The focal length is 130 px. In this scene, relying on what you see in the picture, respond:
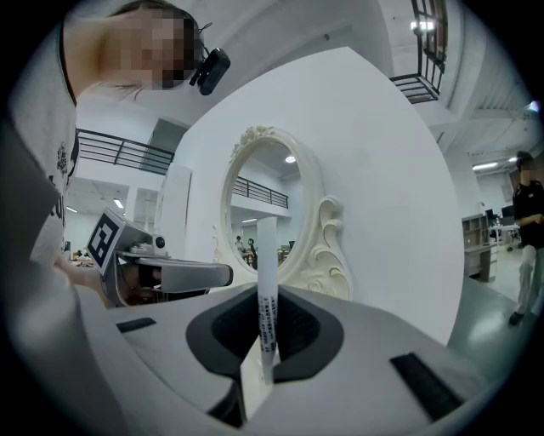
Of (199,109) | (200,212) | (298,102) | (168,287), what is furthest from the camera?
(199,109)

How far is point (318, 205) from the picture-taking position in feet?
1.022

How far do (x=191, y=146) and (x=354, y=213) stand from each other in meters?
1.976

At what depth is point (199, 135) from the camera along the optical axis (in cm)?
128.2

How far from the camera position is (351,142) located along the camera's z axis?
0.307m

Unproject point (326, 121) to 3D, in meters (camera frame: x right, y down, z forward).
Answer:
(0.186, -0.327, 0.357)

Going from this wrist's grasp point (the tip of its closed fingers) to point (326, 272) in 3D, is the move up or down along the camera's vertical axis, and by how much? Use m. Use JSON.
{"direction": "down", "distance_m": 0.083}

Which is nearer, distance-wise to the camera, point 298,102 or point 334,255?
point 334,255

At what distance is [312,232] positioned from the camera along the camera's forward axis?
0.315m

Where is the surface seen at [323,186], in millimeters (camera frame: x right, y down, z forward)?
(146, -87, 345)

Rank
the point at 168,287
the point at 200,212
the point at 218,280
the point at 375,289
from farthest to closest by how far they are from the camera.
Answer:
the point at 200,212 > the point at 375,289 > the point at 218,280 > the point at 168,287

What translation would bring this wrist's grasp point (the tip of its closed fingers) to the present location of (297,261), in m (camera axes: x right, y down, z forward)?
(0.074, 0.067, 0.225)

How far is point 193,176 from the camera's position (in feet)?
3.684

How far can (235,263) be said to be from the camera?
20.11 inches

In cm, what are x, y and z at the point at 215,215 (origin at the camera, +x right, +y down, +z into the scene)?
(-33.8, -0.9, 72.8)

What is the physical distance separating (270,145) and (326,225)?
0.391m

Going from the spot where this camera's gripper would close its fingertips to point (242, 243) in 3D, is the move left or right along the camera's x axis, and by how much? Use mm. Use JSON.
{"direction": "left", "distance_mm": 128}

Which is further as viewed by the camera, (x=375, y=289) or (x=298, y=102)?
(x=298, y=102)

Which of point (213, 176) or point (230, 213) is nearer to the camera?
point (230, 213)

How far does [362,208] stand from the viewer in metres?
0.281

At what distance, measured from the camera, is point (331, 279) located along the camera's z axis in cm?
27.4

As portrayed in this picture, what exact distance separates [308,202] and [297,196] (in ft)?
0.248

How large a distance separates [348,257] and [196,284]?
0.323 meters

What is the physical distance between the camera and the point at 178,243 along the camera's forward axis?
1.015m

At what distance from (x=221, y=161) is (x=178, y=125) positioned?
13.665 feet

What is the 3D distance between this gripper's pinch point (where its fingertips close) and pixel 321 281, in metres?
0.238

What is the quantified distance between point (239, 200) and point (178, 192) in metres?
0.877
